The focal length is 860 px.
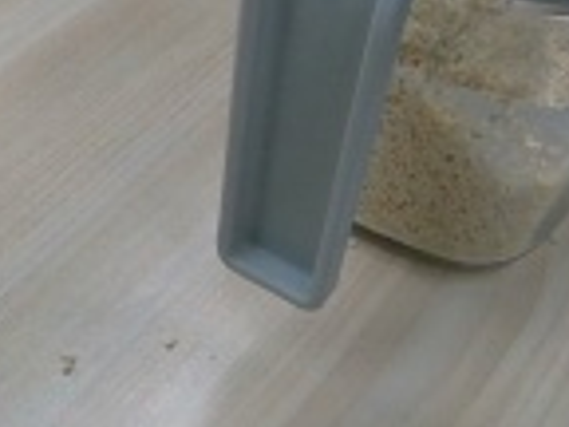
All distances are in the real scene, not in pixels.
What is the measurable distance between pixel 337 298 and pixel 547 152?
0.051 metres

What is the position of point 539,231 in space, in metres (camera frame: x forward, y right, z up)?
(0.188, 0.054, -0.004)

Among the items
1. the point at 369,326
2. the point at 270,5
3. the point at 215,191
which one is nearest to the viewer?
the point at 270,5

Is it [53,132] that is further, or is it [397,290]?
[53,132]

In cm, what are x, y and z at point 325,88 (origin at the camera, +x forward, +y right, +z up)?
(12.7, 0.6, 1.8)

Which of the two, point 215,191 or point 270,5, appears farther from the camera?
point 215,191

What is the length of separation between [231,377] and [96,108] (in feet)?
0.274

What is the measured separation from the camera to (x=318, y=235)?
142mm

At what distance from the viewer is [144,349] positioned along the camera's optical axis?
17.1 cm

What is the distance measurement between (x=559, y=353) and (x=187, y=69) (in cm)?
11.6

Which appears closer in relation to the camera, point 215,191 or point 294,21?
point 294,21

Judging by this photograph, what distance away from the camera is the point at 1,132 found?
0.207 meters

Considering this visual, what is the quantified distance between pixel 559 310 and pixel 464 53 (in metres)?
0.066

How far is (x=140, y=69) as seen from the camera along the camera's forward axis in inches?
8.89

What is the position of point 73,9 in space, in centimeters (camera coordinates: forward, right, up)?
(24.0, -5.9, 5.6)

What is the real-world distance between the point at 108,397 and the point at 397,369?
5.8 cm

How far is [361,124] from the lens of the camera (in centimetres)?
12.6

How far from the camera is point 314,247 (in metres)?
0.145

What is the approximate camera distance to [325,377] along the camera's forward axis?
0.170 m

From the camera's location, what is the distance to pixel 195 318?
0.580 feet

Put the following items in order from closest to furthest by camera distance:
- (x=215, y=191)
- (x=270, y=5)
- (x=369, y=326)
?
(x=270, y=5), (x=369, y=326), (x=215, y=191)

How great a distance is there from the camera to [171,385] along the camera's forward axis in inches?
6.54

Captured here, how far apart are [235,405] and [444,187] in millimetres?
59
